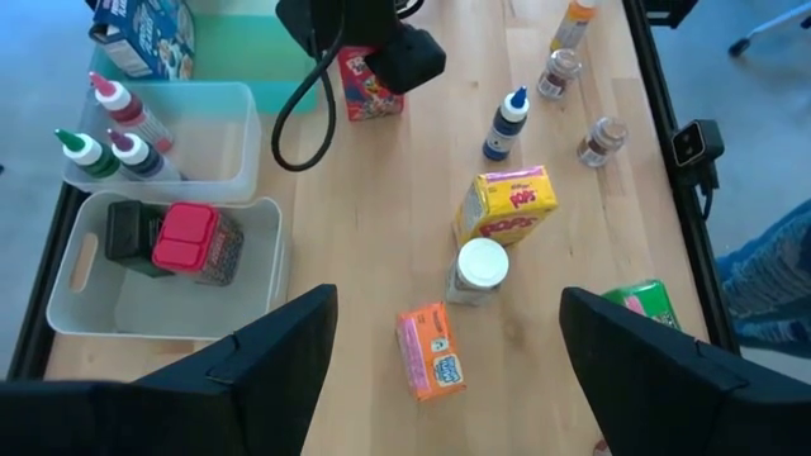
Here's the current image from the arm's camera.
(1) When the gripper slides sideways to push the white-capped jar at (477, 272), which side of the gripper leads, right or left, from the camera's view?
Solution: right
(2) Measuring the gap starting at the white-capped jar and ending at the gripper, which direction would the ruler point, from the camera's view, left or right?
Solution: left
